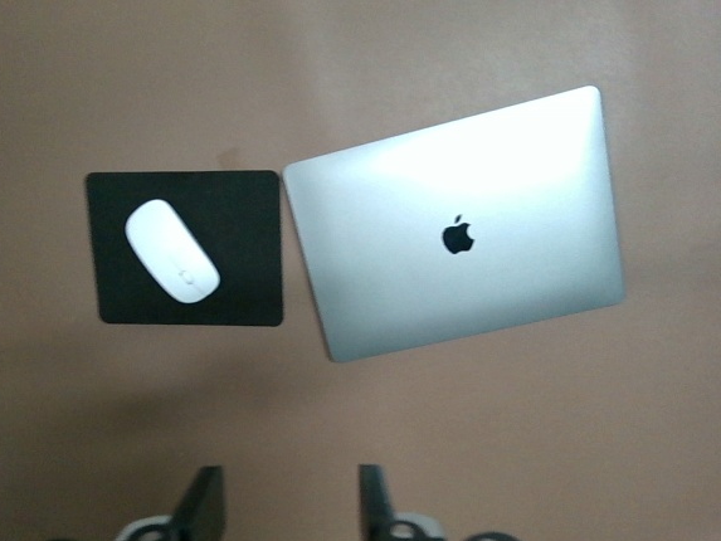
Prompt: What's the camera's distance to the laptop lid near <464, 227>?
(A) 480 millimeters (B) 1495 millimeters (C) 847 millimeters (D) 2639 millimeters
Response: (A) 480 millimeters

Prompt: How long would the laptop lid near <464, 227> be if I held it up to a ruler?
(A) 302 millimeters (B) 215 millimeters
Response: (A) 302 millimeters

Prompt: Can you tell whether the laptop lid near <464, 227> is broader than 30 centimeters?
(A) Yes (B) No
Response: (B) No

